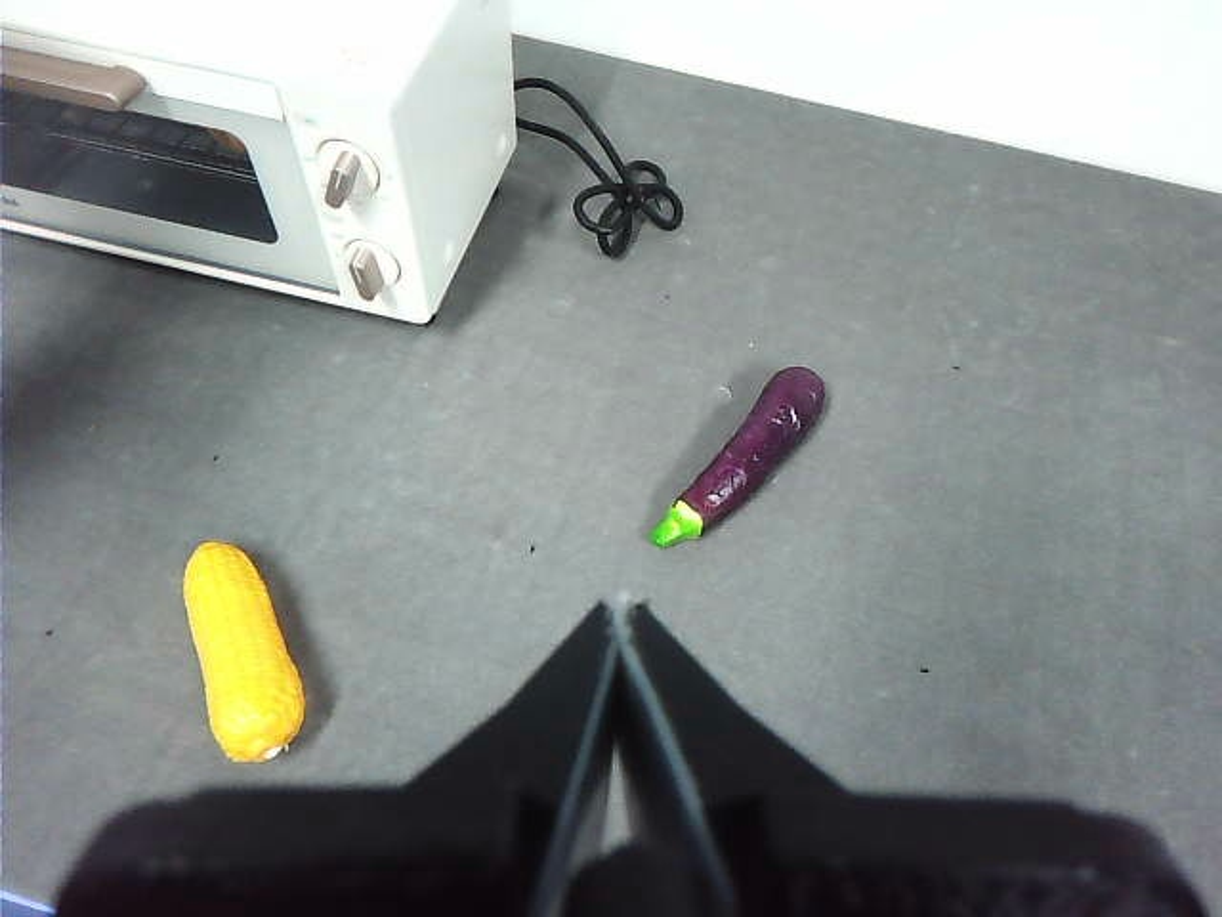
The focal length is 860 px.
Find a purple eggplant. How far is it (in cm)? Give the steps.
Location: (751, 453)
Endpoints: (722, 448), (763, 480)
Apparent size = √((763 - 722)² + (480 - 448)²) = 52 px
Real size ≈ 3.3 cm
Distance from the camera = focal length × real size / apparent size = 860 × 3.3 / 52 = 54.6 cm
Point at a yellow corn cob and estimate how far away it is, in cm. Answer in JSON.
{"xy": [241, 650], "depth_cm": 45.4}
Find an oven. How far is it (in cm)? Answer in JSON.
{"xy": [287, 77], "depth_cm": 45.6}
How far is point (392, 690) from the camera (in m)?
0.485
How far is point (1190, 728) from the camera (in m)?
0.505
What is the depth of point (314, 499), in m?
0.549
